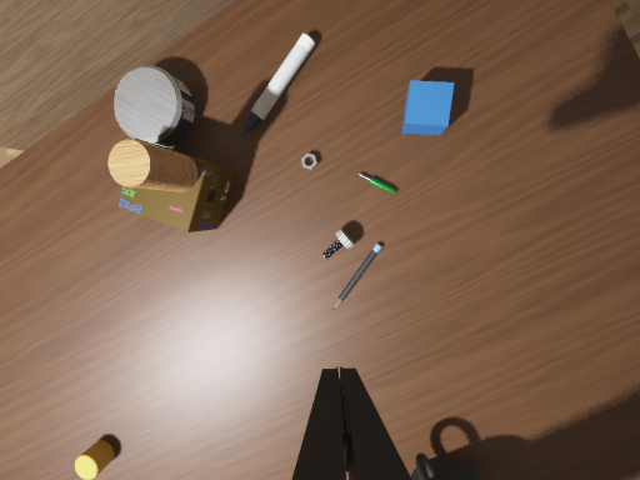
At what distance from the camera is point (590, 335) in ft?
1.158

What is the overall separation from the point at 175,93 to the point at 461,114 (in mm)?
309

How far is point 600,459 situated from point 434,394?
0.183 m

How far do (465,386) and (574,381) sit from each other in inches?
4.36

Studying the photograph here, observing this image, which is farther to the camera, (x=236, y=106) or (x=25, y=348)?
(x=25, y=348)

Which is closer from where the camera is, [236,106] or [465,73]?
[465,73]

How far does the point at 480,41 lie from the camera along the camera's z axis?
345 mm

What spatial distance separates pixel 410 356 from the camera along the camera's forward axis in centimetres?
38.5

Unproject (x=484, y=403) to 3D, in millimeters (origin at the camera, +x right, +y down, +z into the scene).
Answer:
(185, 183, 376)

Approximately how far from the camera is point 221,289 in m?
0.416

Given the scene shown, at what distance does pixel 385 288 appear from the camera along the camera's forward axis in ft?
1.257

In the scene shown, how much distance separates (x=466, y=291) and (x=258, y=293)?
24.0cm

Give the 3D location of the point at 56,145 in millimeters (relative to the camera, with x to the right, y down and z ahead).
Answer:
(-342, -123, 435)

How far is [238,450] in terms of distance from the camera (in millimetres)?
431

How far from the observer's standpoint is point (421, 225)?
0.371m

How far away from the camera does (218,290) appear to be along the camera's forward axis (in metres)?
0.417

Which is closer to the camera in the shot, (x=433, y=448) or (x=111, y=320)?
(x=433, y=448)
